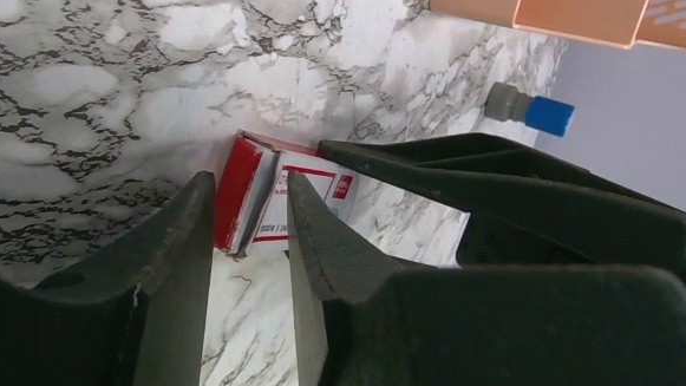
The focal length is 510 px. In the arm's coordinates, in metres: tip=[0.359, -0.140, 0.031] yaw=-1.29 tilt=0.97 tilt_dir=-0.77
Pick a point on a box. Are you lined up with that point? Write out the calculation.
Box: pixel (265, 158)
Where the gripper would land if lowered straight down: (206, 163)
Error right in the picture ≈ 0.012 m
Error up in the picture ≈ 0.002 m
Picture right, in the arm's axes = (cos(yaw), sin(yaw)) = (cos(-1.29), sin(-1.29)) = (0.277, -0.961)
Picture up, in the arm's axes = (-sin(yaw), cos(yaw)) = (0.961, 0.277)
Move = error right × picture right + error up × picture up = 0.012 × (0.277, -0.961) + 0.002 × (0.961, 0.277) = (0.005, -0.011) m
Goal = tip + move = (0.359, -0.140) + (0.005, -0.011) = (0.364, -0.151) m
Distance to move = √(0.005² + (-0.011)²) = 0.012 m
Lined up (within 0.02 m)? 0.012 < 0.02, so yes
